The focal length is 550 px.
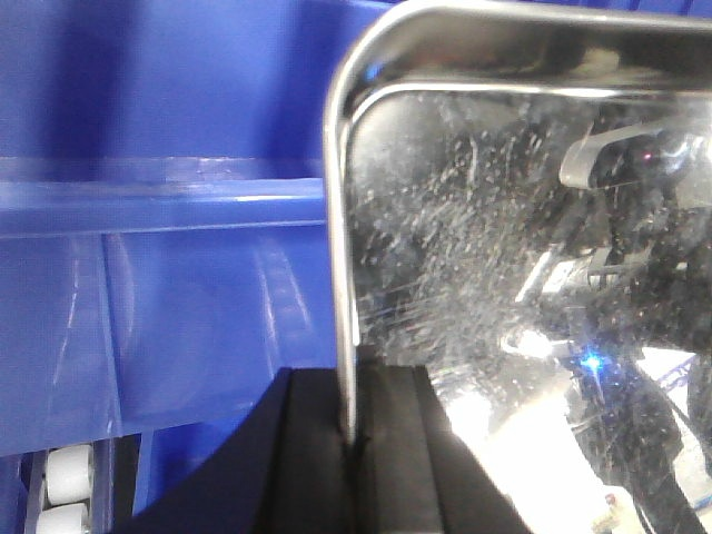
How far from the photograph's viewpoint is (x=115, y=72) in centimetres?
45.2

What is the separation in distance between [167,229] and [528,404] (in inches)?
5.68

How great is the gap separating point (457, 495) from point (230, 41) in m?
0.465

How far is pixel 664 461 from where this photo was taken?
0.179 meters

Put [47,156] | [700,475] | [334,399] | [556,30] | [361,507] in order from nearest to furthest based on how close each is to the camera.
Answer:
[361,507]
[334,399]
[556,30]
[700,475]
[47,156]

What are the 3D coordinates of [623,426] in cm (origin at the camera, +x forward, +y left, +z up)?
(17.2, -8.7, -5.7)

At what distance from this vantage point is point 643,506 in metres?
0.175

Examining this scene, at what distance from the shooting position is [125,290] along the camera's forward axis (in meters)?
0.244

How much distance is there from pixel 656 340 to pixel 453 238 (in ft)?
0.270

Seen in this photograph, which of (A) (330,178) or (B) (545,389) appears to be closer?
(A) (330,178)

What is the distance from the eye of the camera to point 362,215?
5.70 inches

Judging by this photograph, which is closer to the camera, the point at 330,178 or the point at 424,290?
the point at 330,178

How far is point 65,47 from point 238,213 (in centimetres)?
29.0

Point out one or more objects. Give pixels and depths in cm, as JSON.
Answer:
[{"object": "silver tray", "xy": [501, 278], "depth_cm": 15.8}]

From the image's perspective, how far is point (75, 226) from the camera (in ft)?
0.648

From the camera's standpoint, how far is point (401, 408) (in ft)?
0.300

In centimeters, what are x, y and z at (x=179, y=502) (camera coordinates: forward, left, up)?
(6.7, 2.0, -3.2)

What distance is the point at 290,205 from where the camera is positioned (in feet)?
0.769
